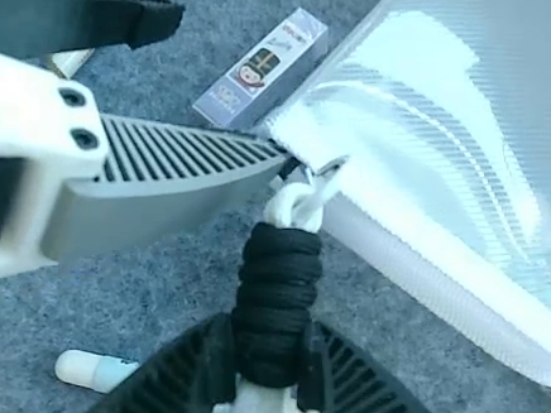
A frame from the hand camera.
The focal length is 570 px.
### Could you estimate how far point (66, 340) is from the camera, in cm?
20.4 centimeters.

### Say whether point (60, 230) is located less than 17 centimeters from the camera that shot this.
Yes.

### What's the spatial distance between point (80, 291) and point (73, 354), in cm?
2.4 centimeters.

